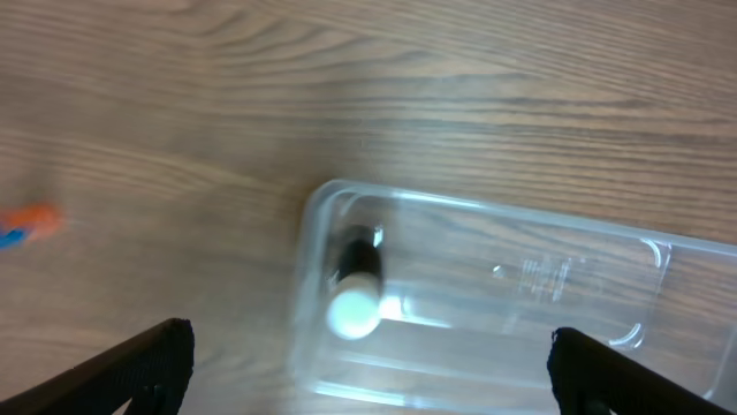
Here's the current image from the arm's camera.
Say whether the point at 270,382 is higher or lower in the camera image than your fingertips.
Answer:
Lower
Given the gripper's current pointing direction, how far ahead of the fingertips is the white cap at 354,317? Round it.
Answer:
Approx. 0.09 meters
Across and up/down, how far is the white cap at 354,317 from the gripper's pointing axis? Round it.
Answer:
Left: 0.01 meters, down: 0.07 meters
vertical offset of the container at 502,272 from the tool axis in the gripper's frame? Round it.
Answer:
Down: 0.12 meters
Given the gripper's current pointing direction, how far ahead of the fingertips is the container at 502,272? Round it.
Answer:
Approx. 0.20 meters
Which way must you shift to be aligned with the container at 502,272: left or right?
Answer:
Right
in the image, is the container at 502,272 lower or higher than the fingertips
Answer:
Higher
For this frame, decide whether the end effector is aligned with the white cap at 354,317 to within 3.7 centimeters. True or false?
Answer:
False
